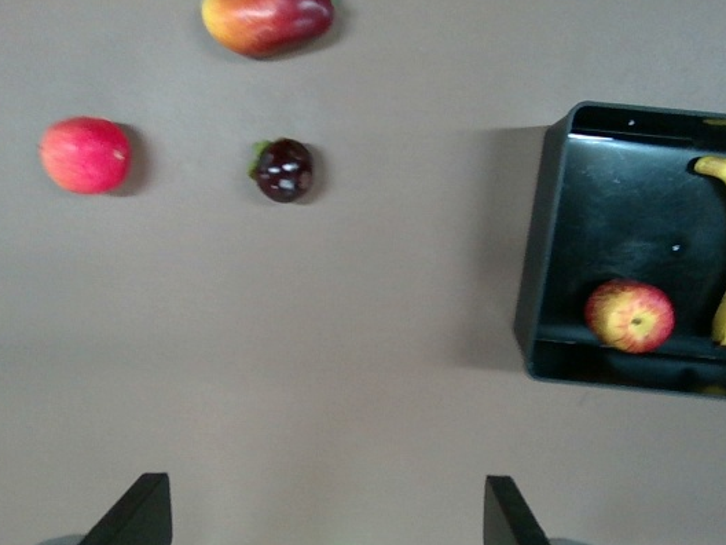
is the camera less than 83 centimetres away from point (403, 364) yes
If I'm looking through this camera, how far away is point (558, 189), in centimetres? 44.8 centimetres
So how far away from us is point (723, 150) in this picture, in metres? 0.532 metres
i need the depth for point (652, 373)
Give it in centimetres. 51.4 centimetres
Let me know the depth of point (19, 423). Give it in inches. 25.0 inches
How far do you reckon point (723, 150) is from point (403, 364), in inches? 15.3 inches
